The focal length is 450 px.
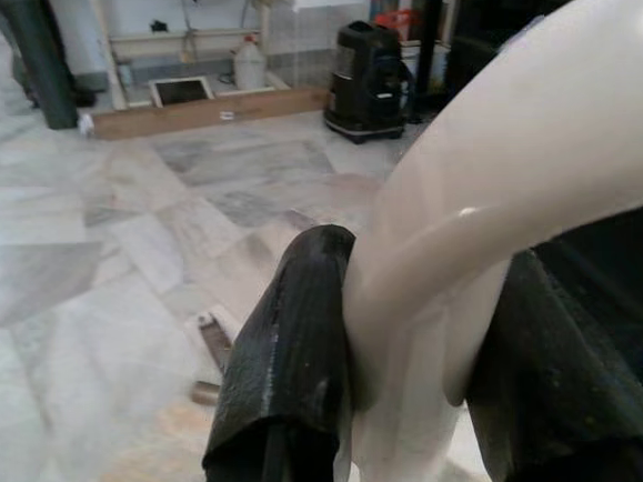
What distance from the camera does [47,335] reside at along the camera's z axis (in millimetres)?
1027

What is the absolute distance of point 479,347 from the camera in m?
0.065

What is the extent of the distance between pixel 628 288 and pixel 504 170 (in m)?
1.000

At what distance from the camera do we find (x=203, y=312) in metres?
1.098

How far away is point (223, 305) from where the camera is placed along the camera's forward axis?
44.02 inches

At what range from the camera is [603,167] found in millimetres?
61

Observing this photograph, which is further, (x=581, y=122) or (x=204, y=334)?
(x=204, y=334)

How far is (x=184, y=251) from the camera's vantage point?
4.203ft

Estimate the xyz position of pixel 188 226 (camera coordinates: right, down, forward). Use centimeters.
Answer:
(-40.3, -4.6, 137.7)

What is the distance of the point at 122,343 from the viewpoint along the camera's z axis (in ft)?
3.329

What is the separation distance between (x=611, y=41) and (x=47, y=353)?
1.159 m

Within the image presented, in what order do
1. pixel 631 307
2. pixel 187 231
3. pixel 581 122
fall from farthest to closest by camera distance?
pixel 187 231
pixel 631 307
pixel 581 122

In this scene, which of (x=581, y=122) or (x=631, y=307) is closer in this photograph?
(x=581, y=122)

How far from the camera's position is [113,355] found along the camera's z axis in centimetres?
99.0

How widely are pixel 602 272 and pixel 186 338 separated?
0.902m

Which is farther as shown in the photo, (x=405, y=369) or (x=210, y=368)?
(x=210, y=368)

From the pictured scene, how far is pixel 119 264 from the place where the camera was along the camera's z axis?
4.022ft

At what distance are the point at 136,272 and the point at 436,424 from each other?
48.62 inches

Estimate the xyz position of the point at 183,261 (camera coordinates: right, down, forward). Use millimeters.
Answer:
(-376, 55, 1246)

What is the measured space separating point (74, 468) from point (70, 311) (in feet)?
1.288

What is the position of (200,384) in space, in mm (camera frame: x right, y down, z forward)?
(-239, 284, 902)

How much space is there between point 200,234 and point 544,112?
1.337 metres

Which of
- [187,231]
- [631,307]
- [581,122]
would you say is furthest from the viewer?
[187,231]
